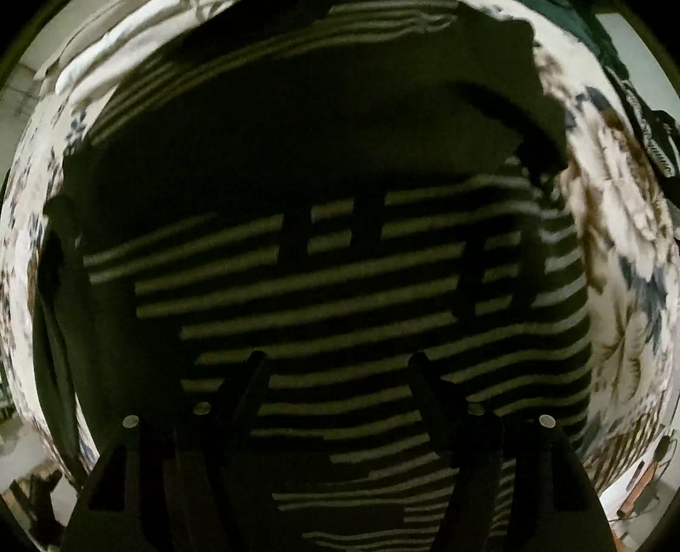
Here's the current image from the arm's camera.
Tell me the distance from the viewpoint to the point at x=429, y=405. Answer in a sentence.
It's about 0.085m away.
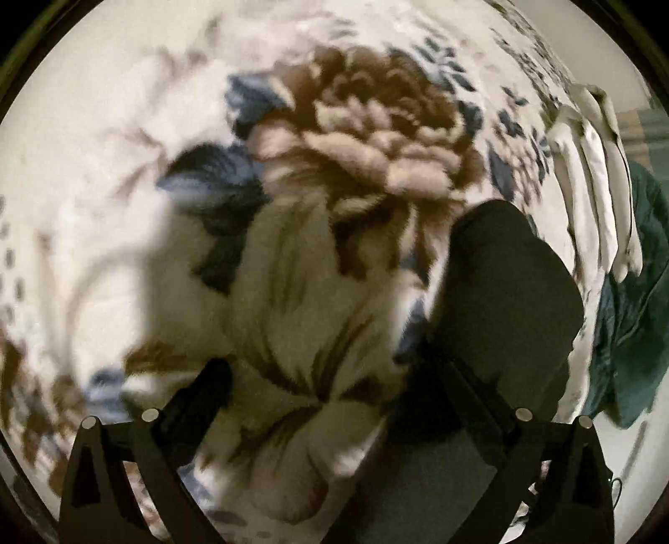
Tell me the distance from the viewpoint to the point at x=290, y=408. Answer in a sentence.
It's about 0.111m away.
